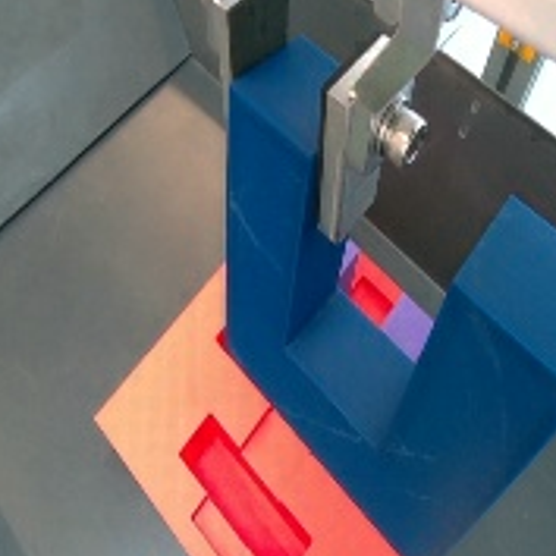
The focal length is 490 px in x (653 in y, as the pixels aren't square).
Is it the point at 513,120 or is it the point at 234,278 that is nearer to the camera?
the point at 234,278

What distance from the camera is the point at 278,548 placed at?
0.384 meters

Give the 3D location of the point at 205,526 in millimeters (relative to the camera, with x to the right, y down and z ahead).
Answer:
(-52, 134, 354)

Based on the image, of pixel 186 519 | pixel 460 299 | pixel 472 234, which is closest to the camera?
pixel 460 299

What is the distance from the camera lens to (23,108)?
1.641 feet

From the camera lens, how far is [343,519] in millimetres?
349

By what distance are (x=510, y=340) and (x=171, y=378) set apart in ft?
1.044

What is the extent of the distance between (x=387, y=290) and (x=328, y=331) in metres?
0.254

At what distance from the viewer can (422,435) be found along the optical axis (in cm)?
13.7

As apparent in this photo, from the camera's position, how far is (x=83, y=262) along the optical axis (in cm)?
48.7

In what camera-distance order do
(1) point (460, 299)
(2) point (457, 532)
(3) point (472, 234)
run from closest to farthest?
(1) point (460, 299)
(2) point (457, 532)
(3) point (472, 234)

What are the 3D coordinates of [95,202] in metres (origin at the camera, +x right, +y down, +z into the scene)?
(-0.193, -0.060, 0.514)

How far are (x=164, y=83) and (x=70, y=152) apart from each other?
0.419 ft

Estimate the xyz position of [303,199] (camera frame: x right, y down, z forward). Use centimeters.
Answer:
(0.7, -1.6, 13.2)

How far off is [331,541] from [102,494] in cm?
19.3

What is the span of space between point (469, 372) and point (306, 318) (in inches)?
2.74

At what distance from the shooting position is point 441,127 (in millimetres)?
422

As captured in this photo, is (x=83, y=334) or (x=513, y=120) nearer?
(x=513, y=120)

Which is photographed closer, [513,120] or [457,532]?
[457,532]

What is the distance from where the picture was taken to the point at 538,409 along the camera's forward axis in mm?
104

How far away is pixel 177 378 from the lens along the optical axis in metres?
0.387

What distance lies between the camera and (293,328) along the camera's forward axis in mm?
170

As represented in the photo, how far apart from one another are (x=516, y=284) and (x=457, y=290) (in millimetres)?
13
